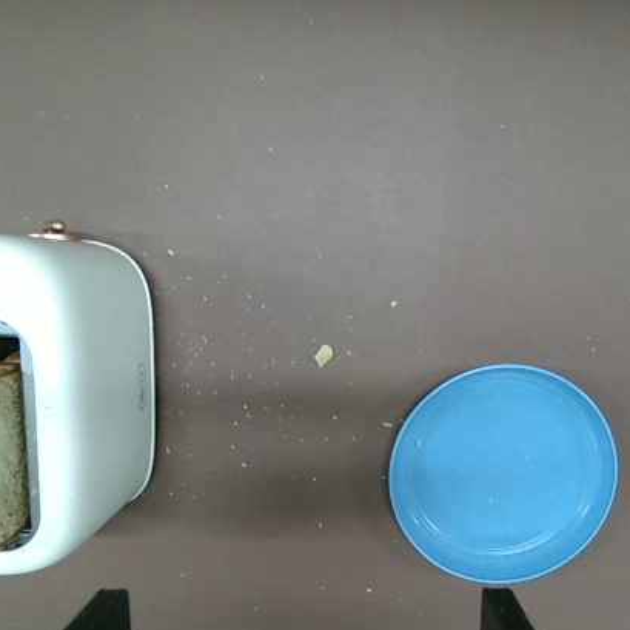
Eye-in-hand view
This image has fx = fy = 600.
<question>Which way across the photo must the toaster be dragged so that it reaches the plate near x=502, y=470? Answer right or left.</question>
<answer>Right.</answer>
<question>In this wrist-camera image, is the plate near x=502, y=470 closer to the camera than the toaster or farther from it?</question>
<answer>Farther.</answer>
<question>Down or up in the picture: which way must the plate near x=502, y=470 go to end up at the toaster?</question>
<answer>Up.</answer>
